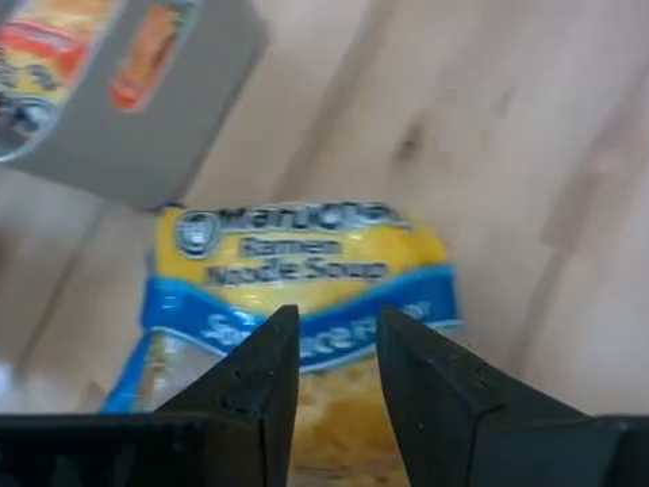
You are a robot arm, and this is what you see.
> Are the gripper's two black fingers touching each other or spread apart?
Spread apart
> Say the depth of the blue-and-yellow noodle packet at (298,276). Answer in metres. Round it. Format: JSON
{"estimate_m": 0.15}
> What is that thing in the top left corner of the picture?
A grey bin holding packets
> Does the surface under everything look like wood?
Yes, it looks like pale wood with visible grain.
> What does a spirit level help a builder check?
Whether a surface is level or plumb
